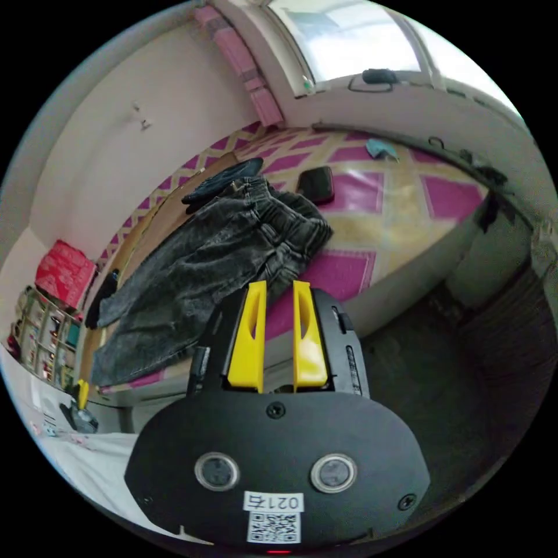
Query: Check whether the distance from the camera to pixel (290,259) is below 20cm.
Result: nope
Query: How far do you reckon pixel (290,259) is from pixel (168,167)? Reply in plain English.
Result: The segment joining pixel (290,259) and pixel (168,167) has a length of 277.4cm.
Query: What's the z-distance of pixel (246,169) from the camera? Reply in plain English.
Result: The distance between the lens and pixel (246,169) is 67.0cm.
Query: Need to know if pixel (168,167) is further from the camera than pixel (253,252).
Result: yep
Query: Pixel (276,336) and pixel (133,245): which of them is farther from the lens? Reply in plain English.
Result: Out of pixel (276,336) and pixel (133,245), the one further from the camera is pixel (133,245).
